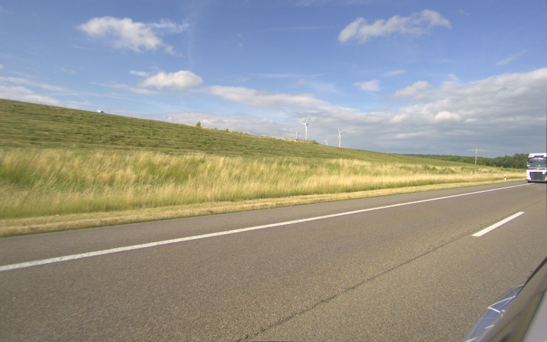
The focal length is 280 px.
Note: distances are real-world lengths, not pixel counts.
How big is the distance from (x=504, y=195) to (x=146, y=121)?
6584cm

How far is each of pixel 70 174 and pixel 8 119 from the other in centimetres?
2965

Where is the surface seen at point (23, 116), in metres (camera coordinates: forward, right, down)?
(40.08, -34.89, -6.96)

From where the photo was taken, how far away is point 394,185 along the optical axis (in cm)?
2451

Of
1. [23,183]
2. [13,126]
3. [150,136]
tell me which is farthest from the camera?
[150,136]

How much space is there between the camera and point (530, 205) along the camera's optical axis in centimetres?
1214

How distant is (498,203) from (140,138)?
128 ft

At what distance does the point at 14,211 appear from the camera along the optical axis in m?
9.02

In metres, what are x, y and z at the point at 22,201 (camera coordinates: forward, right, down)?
(9.55, -8.34, 1.10)

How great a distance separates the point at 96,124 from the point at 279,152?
31.3m

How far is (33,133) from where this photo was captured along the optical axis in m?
29.3

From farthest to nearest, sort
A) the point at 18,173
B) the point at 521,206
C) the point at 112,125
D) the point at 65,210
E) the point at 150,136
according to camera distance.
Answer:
the point at 112,125 → the point at 150,136 → the point at 18,173 → the point at 521,206 → the point at 65,210

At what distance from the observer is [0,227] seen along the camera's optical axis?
23.5 feet

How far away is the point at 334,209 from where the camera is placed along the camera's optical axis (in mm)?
10877

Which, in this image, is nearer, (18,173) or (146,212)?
(146,212)

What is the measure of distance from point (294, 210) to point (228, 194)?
466 cm

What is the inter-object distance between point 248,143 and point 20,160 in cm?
4268

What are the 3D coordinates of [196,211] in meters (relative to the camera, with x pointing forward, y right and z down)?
(9.87, -2.55, 1.45)

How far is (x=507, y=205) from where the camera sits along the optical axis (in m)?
11.9

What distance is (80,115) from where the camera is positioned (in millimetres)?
52649

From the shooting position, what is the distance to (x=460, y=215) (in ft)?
30.3

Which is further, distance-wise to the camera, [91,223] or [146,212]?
[146,212]

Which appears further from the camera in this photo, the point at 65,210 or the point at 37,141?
the point at 37,141
